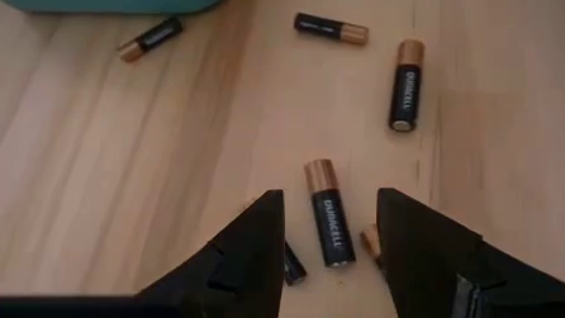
Along the camera's viewing axis, pixel (335, 165) is 20.5 centimeters out.
Out of pixel (502, 246) and pixel (46, 129), the one further from the camera is pixel (46, 129).
When pixel (104, 93) and pixel (541, 156) are compared by camera distance, the farther is pixel (104, 93).
Seen from the camera, pixel (153, 100) lies further off than pixel (304, 266) by about 5.4 centimeters.
The 3D distance between pixel (502, 246) and pixel (541, 156) comes to 4.8 centimeters.
